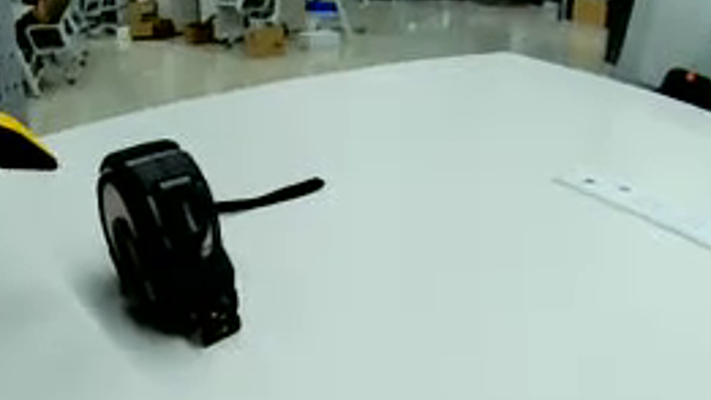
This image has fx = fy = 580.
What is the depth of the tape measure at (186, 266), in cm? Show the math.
Physical size ≈ 7.9 cm
Opposite edges: (170, 330), (209, 182)
Size in the image = √((209 − 170)² + (330 − 182)²) = 153 px
Depth = focal length × physical size / size in the image = 580 × 7.9 / 153 = 29.9 cm
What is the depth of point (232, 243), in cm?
37.5
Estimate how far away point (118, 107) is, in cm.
331.6
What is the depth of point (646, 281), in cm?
32.5
